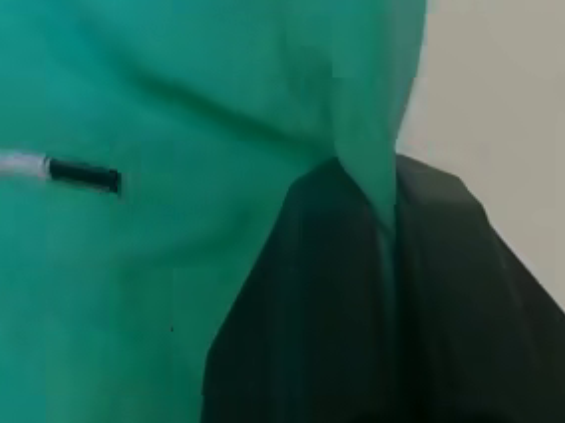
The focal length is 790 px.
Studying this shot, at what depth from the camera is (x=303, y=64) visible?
10.3 cm

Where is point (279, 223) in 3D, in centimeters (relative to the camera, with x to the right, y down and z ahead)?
(0.0, 0.1, 7.8)

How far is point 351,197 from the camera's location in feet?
0.255

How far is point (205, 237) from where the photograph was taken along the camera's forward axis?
0.109m

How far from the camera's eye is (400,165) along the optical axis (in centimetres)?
8.3

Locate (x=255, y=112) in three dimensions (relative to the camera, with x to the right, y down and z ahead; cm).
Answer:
(-0.4, -1.4, 10.6)

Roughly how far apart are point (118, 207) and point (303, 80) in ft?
0.109

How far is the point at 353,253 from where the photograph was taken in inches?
2.83

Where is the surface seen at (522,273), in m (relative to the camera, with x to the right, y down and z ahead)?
(0.022, 0.006, 0.072)

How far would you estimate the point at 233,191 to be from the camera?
10.7 centimetres

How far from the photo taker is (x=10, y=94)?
12.0cm

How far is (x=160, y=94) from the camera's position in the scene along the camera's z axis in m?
0.113

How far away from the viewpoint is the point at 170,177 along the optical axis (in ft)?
0.365
